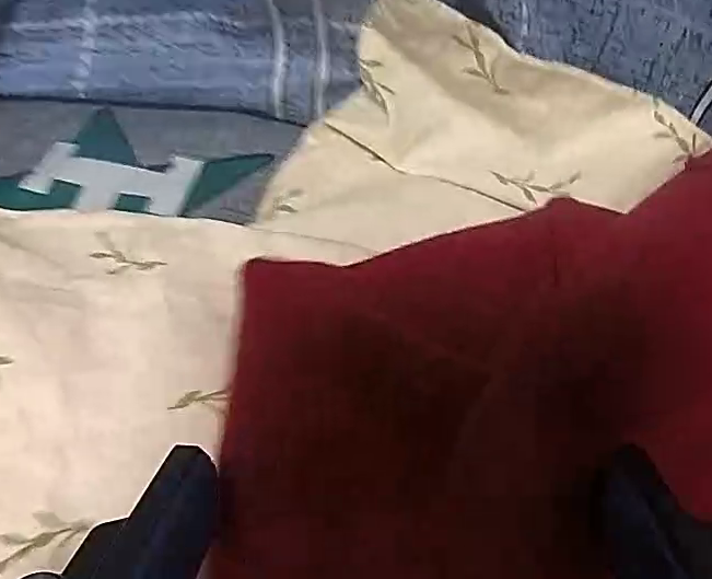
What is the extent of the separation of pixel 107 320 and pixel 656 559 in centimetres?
13.2

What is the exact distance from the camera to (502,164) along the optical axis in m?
0.20

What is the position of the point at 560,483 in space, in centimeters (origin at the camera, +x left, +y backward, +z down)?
(-3.9, -12.3, 3.8)

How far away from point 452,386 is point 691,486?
2.13 inches

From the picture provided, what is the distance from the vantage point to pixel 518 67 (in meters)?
0.19

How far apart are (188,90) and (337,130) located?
58mm

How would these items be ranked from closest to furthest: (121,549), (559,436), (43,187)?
(121,549)
(559,436)
(43,187)

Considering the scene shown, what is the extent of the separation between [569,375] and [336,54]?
0.435 feet

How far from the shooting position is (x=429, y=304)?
0.15 m

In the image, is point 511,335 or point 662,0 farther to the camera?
point 662,0

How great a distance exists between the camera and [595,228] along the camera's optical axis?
15.7cm

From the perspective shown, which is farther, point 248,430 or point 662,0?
point 662,0

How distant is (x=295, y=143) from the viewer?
22.6cm

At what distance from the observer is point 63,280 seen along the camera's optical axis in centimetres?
16.8

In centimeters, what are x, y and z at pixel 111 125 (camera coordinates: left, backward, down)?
(8.9, -22.6, -5.8)

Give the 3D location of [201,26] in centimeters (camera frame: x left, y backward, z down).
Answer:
(5.4, -21.7, -9.0)

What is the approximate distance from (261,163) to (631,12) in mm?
127

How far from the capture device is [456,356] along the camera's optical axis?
0.14 meters

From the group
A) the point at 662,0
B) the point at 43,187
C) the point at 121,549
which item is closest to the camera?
the point at 121,549

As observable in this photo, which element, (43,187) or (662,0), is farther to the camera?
(43,187)

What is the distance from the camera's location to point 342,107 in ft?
0.71

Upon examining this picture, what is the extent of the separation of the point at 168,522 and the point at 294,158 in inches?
5.53

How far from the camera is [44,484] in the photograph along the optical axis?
0.439 feet
